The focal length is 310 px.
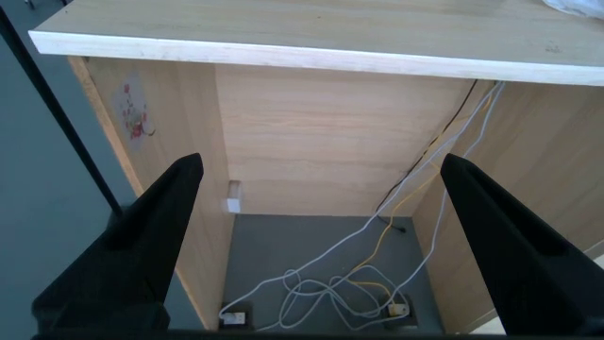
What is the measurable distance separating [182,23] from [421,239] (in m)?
1.156

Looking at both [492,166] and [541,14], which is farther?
[492,166]

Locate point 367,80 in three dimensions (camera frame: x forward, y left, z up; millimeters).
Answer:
(844, -179, 267)

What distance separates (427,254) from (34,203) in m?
1.542

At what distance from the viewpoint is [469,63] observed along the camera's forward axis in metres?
0.286

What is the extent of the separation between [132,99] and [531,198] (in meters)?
0.832

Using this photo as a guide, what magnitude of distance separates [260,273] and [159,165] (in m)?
0.728

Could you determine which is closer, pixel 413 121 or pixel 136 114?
pixel 136 114

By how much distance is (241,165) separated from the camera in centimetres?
106.6

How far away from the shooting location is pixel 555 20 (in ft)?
1.173

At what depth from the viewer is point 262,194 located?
1.186 meters

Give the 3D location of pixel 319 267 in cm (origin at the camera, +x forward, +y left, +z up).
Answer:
(114.6, -6.5, -32.3)

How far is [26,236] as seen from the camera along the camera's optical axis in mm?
1142

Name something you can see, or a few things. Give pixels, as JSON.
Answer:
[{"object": "loose cables", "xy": [349, 282]}]

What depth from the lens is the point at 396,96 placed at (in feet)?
2.904

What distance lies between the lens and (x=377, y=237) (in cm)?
123.5

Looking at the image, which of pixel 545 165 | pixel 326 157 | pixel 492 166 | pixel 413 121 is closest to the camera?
pixel 545 165

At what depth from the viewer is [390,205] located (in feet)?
4.102
